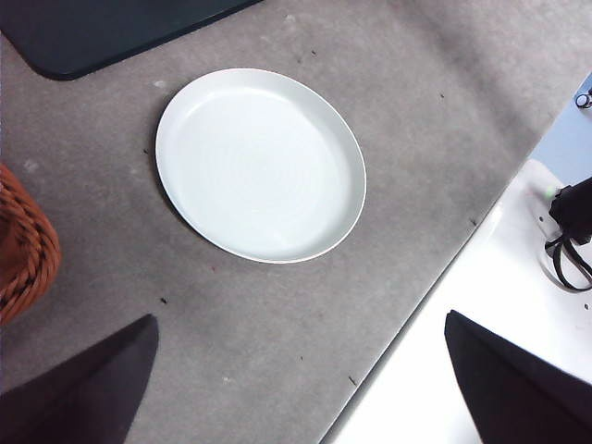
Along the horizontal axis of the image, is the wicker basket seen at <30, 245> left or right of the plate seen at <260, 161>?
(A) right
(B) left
B
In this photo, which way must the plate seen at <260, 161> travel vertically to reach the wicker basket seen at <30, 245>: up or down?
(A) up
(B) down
B
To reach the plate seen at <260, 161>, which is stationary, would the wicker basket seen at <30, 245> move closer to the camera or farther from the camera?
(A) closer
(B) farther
B
